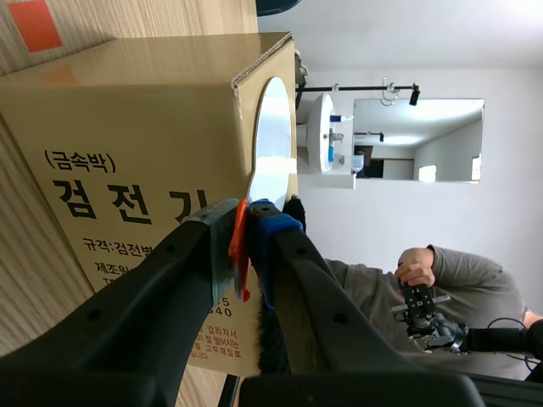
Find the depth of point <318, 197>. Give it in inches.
About 98 inches.

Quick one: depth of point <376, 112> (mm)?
About 2485 millimeters.

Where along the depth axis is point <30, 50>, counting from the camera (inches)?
About 6 inches.

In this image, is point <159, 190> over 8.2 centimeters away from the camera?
Yep.

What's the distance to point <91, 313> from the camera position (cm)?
About 6 centimeters.

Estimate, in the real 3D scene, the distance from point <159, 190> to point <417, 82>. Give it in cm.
About 252 centimeters.

